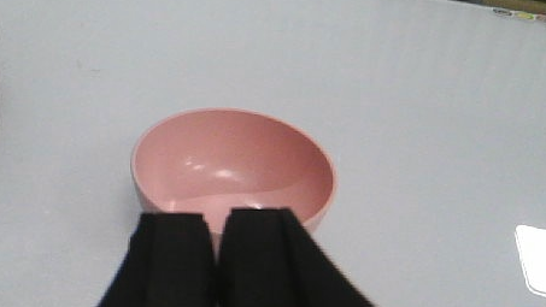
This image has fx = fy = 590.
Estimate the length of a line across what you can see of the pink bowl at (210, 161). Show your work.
Real size ≈ 13.3 cm
Edges: (133, 180), (330, 162)
Size in the image = sqrt((330 - 133)^2 + (180 - 162)^2) = 198 px
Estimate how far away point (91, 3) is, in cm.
74.1
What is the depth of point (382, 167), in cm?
49.4
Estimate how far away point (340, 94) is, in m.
0.596
